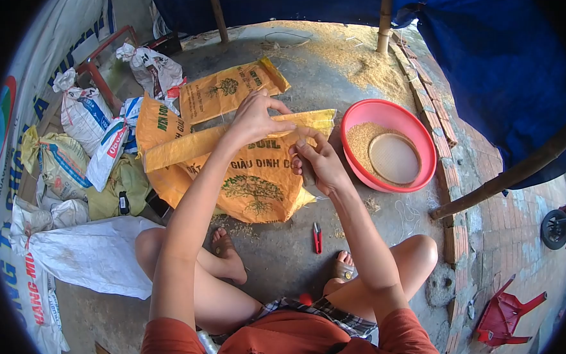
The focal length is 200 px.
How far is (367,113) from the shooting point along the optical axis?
0.87m

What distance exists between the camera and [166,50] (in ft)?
4.42

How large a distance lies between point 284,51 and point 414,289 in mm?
1491

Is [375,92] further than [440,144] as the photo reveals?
Yes

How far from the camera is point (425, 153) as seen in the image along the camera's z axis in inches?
29.46

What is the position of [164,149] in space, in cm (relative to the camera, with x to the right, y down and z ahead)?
(-24.4, -5.8, 34.9)

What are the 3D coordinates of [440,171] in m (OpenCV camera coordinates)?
(0.806, -0.032, 0.776)

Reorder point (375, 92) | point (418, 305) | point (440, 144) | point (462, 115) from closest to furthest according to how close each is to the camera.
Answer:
1. point (462, 115)
2. point (418, 305)
3. point (440, 144)
4. point (375, 92)

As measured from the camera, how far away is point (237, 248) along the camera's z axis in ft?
2.29

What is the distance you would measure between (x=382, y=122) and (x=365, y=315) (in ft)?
2.90

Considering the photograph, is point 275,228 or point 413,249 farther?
point 275,228

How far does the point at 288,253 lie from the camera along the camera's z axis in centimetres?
69.5

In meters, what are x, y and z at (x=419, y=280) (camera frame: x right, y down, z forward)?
(0.281, 0.213, 0.292)

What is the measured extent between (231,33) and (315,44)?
2.783ft

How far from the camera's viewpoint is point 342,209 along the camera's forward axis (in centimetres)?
31.7

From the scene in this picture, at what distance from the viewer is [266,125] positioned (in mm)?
299

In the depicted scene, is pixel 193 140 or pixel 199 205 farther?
pixel 193 140

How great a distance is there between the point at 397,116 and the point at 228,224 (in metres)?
0.94

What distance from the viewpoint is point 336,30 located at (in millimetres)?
1441

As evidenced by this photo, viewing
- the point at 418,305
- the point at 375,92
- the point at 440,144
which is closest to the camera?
the point at 418,305

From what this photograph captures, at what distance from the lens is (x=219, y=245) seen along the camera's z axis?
0.66 meters

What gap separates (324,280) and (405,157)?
2.159 ft

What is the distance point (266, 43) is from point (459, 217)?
1678 mm
